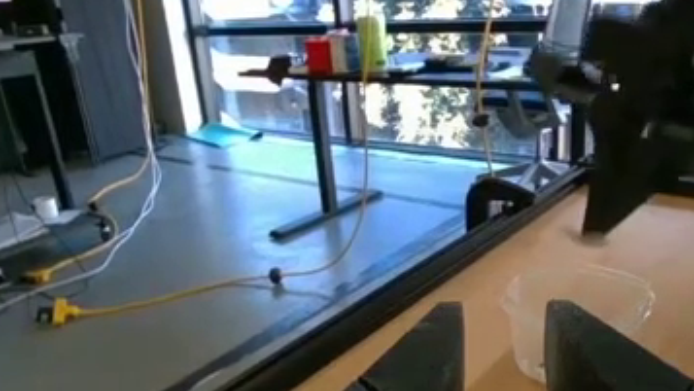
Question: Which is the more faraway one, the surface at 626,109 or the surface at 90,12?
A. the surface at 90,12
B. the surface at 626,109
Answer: A

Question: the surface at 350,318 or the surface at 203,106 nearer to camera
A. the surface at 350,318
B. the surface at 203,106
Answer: A

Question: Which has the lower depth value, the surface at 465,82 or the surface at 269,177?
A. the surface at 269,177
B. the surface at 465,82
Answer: B

